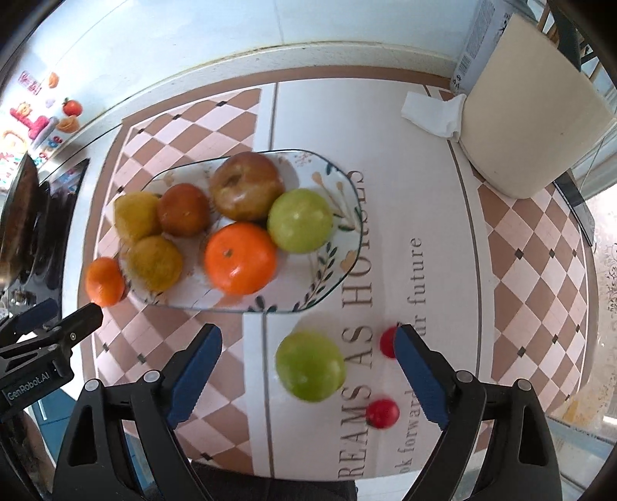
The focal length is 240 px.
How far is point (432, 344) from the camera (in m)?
0.203
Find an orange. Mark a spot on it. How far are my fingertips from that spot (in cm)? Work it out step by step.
Where the fingertips would meet: at (309, 327), depth ≈ 12.9 cm
Orange: at (241, 253), depth ≈ 17.9 cm
Ahead = object depth - fingertip depth = 17.9 - 12.9 = 5.0 cm
Right of the fingertips ≈ -5.2 cm
Down from the fingertips ≈ -4.3 cm
Distance = sqrt(ahead^2 + right^2 + down^2) = sqrt(5.0^2 + (-5.2)^2 + (-4.3)^2) = 8.4 cm
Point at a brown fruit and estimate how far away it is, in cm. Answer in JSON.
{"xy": [245, 187], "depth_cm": 18.0}
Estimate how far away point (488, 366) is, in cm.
18.9
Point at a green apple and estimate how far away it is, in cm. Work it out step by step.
Position in the image: (300, 216)
Opposite edges: (285, 250), (315, 192)
Size in pixels = sqrt((315 - 285)^2 + (250 - 192)^2) = 65 px
True size ≈ 5.1 cm
Depth = focal length * true size / size in pixels = 240 * 5.1 / 65 = 18.8 cm
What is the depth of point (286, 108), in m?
0.268
